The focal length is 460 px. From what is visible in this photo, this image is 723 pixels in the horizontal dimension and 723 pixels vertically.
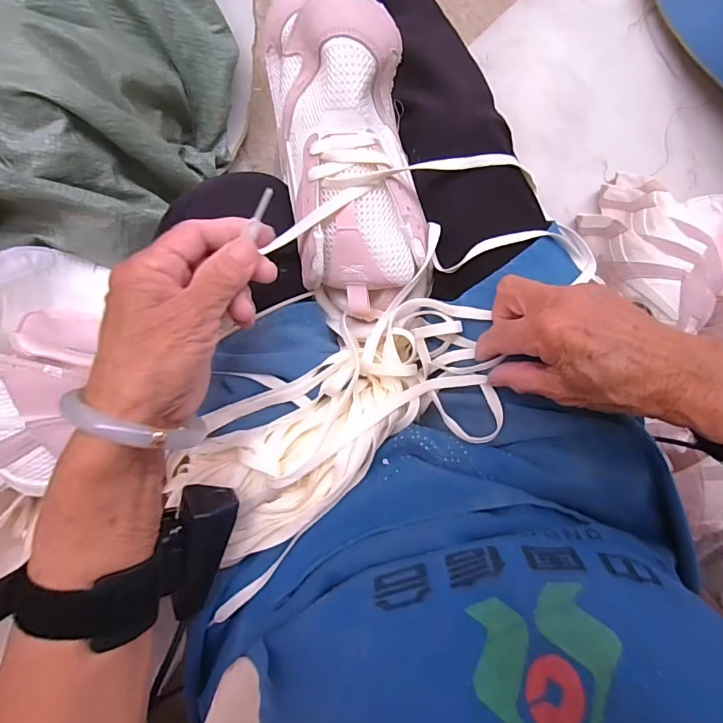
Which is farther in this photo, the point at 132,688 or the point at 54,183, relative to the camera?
the point at 54,183

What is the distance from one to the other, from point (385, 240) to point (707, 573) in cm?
61.9

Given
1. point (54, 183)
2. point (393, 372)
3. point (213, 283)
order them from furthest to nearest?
point (54, 183) → point (393, 372) → point (213, 283)

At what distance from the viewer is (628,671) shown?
0.188 metres

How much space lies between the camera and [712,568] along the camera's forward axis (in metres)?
0.589

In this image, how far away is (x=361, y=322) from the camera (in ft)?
1.230

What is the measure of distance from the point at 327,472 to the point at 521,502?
0.420ft

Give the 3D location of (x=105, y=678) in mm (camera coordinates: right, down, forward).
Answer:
(-116, 144, 244)

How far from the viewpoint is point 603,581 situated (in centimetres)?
23.4

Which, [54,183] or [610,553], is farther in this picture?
[54,183]

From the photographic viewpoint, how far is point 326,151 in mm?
298

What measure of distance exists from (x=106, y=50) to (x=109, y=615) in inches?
18.55

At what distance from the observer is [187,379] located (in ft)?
0.762

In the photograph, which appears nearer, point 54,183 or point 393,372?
point 393,372

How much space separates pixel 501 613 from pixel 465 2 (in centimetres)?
77.0

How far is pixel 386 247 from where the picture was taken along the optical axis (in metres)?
0.320

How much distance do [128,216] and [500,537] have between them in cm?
42.9

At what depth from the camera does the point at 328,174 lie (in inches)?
11.88

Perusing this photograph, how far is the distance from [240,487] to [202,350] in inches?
4.65

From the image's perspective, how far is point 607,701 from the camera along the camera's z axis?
185mm

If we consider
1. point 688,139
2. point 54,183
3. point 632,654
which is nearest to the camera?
point 632,654

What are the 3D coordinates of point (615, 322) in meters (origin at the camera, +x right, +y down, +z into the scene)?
(0.143, -0.022, 0.247)

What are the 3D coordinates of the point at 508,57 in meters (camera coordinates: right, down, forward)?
(0.221, -0.456, 0.628)
